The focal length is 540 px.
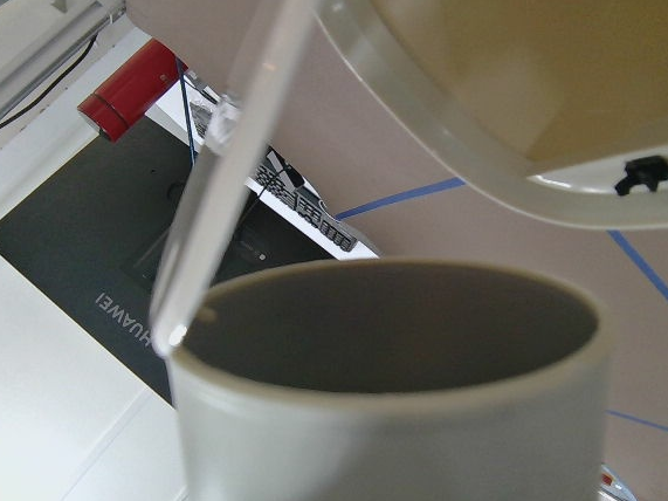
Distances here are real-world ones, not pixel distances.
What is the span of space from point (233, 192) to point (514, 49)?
11.6 centimetres

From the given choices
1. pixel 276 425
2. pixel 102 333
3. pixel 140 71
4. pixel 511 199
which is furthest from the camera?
pixel 102 333

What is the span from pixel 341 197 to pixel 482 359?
57.0cm

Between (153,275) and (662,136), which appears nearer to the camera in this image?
(662,136)

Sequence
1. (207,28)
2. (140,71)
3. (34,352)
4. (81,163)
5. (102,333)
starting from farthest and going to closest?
(34,352)
(81,163)
(102,333)
(140,71)
(207,28)

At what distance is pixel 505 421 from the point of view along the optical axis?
7.9 centimetres

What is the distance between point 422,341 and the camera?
143 millimetres

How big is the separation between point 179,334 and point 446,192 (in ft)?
1.405

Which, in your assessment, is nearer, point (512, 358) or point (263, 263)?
point (512, 358)

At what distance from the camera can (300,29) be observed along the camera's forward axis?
129mm

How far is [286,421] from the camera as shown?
0.075 m

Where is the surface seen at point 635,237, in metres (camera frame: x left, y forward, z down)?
(-0.213, 0.380, -0.010)

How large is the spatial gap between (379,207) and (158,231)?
38.0 centimetres

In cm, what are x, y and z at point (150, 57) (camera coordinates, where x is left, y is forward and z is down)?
(25.0, 73.8, -26.2)

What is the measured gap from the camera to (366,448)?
0.240 feet

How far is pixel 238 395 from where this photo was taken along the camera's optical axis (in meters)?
0.080

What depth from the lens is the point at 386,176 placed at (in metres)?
0.564

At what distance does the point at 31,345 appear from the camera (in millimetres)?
2319

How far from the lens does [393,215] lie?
2.096 ft

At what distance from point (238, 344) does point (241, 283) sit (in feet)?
0.048

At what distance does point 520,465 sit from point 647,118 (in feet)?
0.412

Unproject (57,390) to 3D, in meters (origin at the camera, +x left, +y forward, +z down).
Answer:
(1.190, 2.345, 0.603)

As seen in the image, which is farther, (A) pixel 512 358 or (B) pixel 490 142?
(B) pixel 490 142
